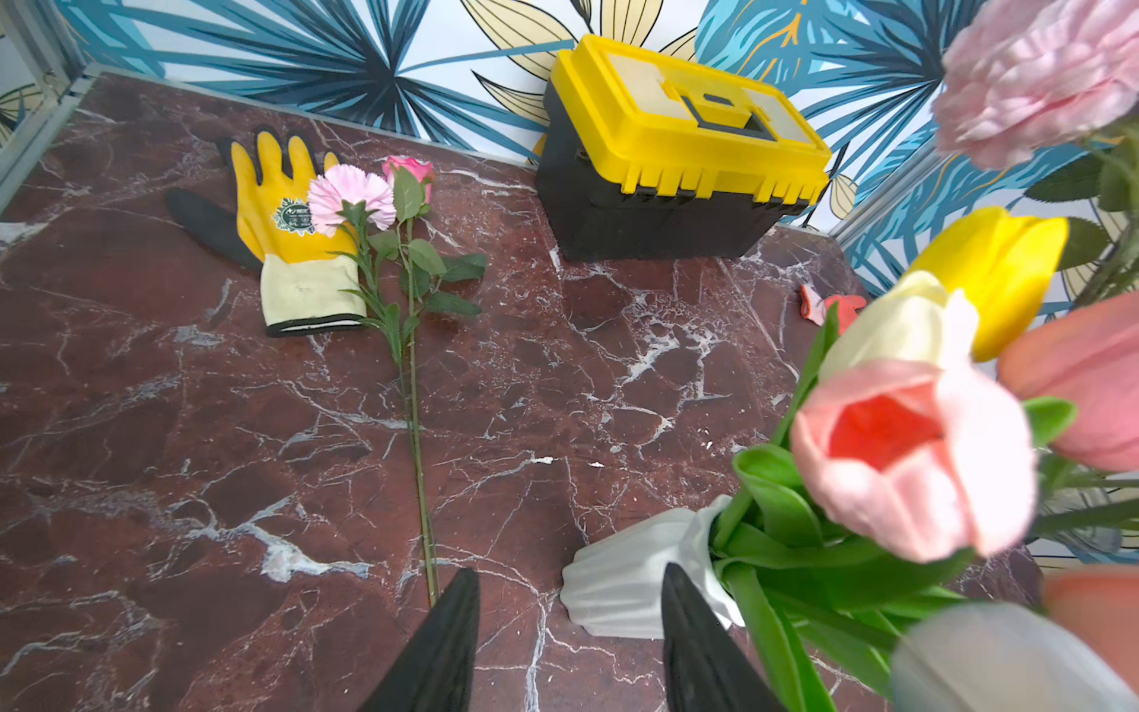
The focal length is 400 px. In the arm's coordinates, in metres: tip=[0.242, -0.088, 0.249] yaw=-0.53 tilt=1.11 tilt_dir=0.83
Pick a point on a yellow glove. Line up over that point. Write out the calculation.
Yellow glove: pixel (277, 221)
Going straight down, the gripper lands at: (436, 621)
Error right in the image ≈ -0.198 m
Error up in the image ≈ 0.294 m
Image right, in the arm's axes = (cos(yaw), sin(yaw)) = (cos(-0.53), sin(-0.53)) = (0.863, -0.506)
Image up, in the arm's axes = (-sin(yaw), cos(yaw)) = (0.506, 0.863)
Move = error right * image right + error up * image up = -0.198 * (0.863, -0.506) + 0.294 * (0.506, 0.863) = (-0.022, 0.354) m
New position = tip + move = (0.242, -0.088) + (-0.022, 0.354) = (0.220, 0.266) m
Distance to move = sqrt((-0.022)^2 + 0.354^2) = 0.355 m
Lined up to begin with (within 0.02 m)? 0.355 >= 0.02, so no
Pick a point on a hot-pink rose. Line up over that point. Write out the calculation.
Hot-pink rose: pixel (413, 166)
Going straight down, the gripper lands at: (436, 621)
Error right in the image ≈ -0.096 m
Error up in the image ≈ 0.376 m
Image right, in the arm's axes = (cos(yaw), sin(yaw)) = (cos(-0.53), sin(-0.53)) = (0.863, -0.506)
Image up, in the arm's axes = (-sin(yaw), cos(yaw)) = (0.506, 0.863)
Move = error right * image right + error up * image up = -0.096 * (0.863, -0.506) + 0.376 * (0.506, 0.863) = (0.107, 0.373) m
New position = tip + move = (0.242, -0.088) + (0.107, 0.373) = (0.349, 0.285) m
Distance to move = sqrt(0.107^2 + 0.373^2) = 0.388 m
Lined up to begin with (within 0.02 m)? 0.388 >= 0.02, so no
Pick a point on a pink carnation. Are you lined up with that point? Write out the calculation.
Pink carnation: pixel (351, 198)
Going straight down, the gripper lands at: (436, 621)
Error right in the image ≈ -0.138 m
Error up in the image ≈ 0.311 m
Image right, in the arm's axes = (cos(yaw), sin(yaw)) = (cos(-0.53), sin(-0.53)) = (0.863, -0.506)
Image up, in the arm's axes = (-sin(yaw), cos(yaw)) = (0.506, 0.863)
Move = error right * image right + error up * image up = -0.138 * (0.863, -0.506) + 0.311 * (0.506, 0.863) = (0.038, 0.338) m
New position = tip + move = (0.242, -0.088) + (0.038, 0.338) = (0.280, 0.250) m
Distance to move = sqrt(0.038^2 + 0.338^2) = 0.340 m
Lined up (within 0.02 m)? 0.340 >= 0.02, so no
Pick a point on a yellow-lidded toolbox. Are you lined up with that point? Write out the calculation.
Yellow-lidded toolbox: pixel (678, 135)
Going straight down, the gripper lands at: (436, 621)
Error right in the image ≈ 0.140 m
Error up in the image ≈ 0.372 m
Image right, in the arm's axes = (cos(yaw), sin(yaw)) = (cos(-0.53), sin(-0.53)) = (0.863, -0.506)
Image up, in the arm's axes = (-sin(yaw), cos(yaw)) = (0.506, 0.863)
Move = error right * image right + error up * image up = 0.140 * (0.863, -0.506) + 0.372 * (0.506, 0.863) = (0.309, 0.250) m
New position = tip + move = (0.242, -0.088) + (0.309, 0.250) = (0.551, 0.162) m
Distance to move = sqrt(0.309^2 + 0.250^2) = 0.397 m
Lined up (within 0.02 m)? 0.397 >= 0.02, so no
